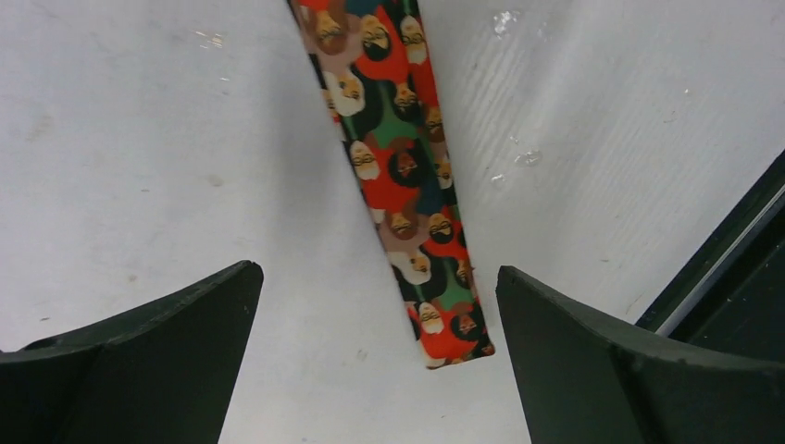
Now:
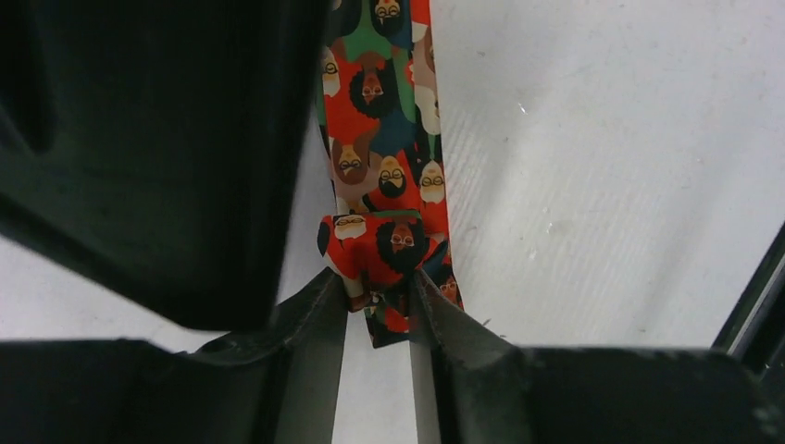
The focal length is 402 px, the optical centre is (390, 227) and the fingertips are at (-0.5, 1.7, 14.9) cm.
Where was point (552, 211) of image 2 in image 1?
[520, 142]
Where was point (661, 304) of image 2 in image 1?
[627, 238]
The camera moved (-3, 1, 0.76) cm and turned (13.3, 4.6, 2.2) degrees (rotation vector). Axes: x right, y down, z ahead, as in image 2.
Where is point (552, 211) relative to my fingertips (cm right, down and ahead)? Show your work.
Same point in image 1: (520, 142)
Lens distortion: small
Without the rotation = (520, 142) rotated by (-13.3, -4.6, -2.2) degrees = (481, 233)
Shift in x = 481 - 552 = -71 px
Pixels from centre = 481 - 390 = 91 px
Depth = (focal length * move right - pixels from centre * move ahead) / shift = (402 * (-3) - 91 * 0.76) / (-71) = (-1206 - 69.16) / (-71) = -1275.16 / (-71) = 18.0 cm
Right of the camera = (x - centre x) * depth / focal length = (552 - 390) * 18.0 / 402 = 7.3 cm
Down from the camera = (y - centre y) * depth / focal length = (211 - 227) * 18.0 / 402 = -0.7 cm
From the fingertips = (right, down, depth) - fingertips = (7.3, -0.7, 18.0) - (-0.5, 1.7, 14.9) = (7.8, -2.4, 3.1) cm
Between the fingers? no
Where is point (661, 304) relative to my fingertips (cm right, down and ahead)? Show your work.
Same point in image 1: (627, 238)
Lens distortion: small
Without the rotation = (627, 238) rotated by (-13.3, -4.6, -2.2) degrees = (594, 323)
Shift in x = 594 - 661 = -67 px
Pixels from centre = 594 - 390 = 204 px
Depth = (focal length * move right - pixels from centre * move ahead) / shift = (402 * (-3) - 204 * 0.76) / (-67) = (-1206 - 155.04) / (-67) = -1361.04 / (-67) = 20.3 cm
Right of the camera ≈ 13.9 cm
Down from the camera ≈ 4.0 cm
From the fingertips = (right, down, depth) - fingertips = (13.9, 4.0, 20.3) - (-0.5, 1.7, 14.9) = (14.4, 2.3, 5.4) cm
Between the fingers? no
